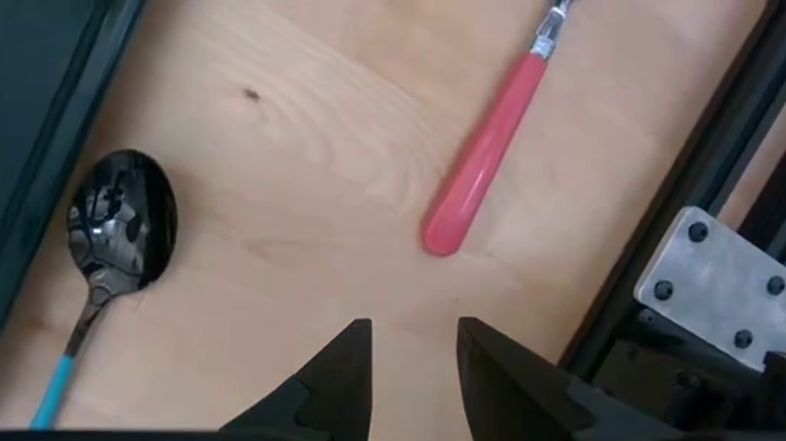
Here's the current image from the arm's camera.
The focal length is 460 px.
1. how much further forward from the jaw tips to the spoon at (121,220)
66 mm
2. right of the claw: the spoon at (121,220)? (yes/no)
No
